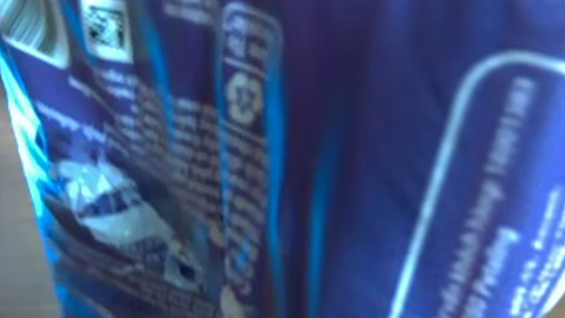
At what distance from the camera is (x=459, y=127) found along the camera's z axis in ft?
0.191

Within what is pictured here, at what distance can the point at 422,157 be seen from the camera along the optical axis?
61mm

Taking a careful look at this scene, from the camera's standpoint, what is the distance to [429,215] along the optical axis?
62 mm

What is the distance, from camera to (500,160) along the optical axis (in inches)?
2.26

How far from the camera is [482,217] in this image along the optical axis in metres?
0.060

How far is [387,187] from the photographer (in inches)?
2.51

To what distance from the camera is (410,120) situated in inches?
2.38

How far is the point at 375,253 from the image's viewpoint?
0.066 meters
